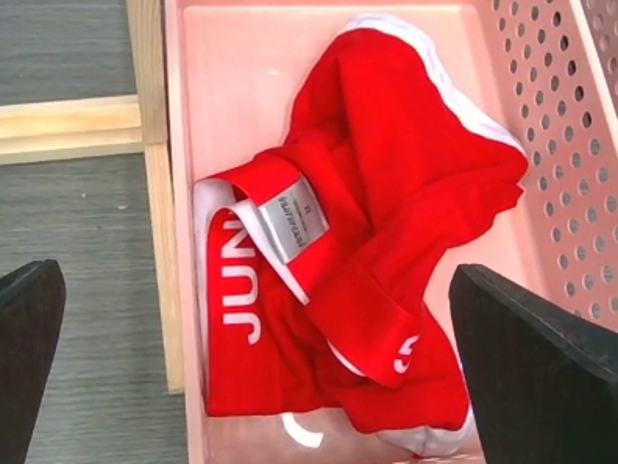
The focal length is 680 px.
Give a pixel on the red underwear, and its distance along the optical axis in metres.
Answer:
[359,236], 0.341 metres

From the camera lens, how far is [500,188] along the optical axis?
1.169ft

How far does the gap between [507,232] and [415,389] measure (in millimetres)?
122

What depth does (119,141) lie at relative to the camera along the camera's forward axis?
13.65 inches

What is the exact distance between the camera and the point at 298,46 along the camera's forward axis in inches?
15.97

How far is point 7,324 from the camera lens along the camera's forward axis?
117 millimetres

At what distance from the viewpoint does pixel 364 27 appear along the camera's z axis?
37.1 cm

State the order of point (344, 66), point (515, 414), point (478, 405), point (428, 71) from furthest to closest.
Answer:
point (428, 71)
point (344, 66)
point (478, 405)
point (515, 414)

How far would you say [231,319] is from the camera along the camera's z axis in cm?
34.1

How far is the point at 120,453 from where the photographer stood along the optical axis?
32.0 cm

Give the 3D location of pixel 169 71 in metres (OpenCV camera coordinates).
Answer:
(-0.063, -0.072, 0.295)

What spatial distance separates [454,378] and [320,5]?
236mm

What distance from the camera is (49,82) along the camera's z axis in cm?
37.3

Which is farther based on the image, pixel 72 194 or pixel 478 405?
pixel 72 194

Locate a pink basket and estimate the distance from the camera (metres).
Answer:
(587, 205), 0.344 metres

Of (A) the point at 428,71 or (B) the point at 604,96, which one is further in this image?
(A) the point at 428,71

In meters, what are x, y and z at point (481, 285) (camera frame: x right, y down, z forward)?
(0.033, 0.010, 0.133)

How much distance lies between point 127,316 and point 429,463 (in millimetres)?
161

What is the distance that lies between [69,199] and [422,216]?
185 millimetres
